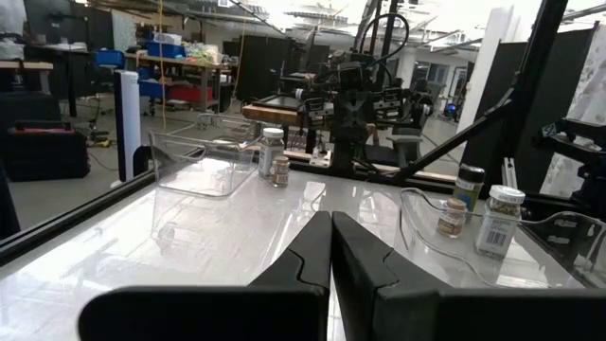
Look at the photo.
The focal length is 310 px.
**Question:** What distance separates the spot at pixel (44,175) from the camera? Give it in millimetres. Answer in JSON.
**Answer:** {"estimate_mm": 2404}

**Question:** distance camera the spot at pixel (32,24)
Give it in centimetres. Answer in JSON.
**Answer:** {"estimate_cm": 297.5}

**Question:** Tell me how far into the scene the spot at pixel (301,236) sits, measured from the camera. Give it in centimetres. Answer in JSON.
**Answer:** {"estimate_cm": 8.3}

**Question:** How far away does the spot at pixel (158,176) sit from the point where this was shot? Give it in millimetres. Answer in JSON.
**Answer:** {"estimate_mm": 582}

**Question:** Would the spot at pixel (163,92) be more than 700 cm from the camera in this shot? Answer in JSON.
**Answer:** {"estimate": false}

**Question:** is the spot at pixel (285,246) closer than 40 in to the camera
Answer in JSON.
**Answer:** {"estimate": true}

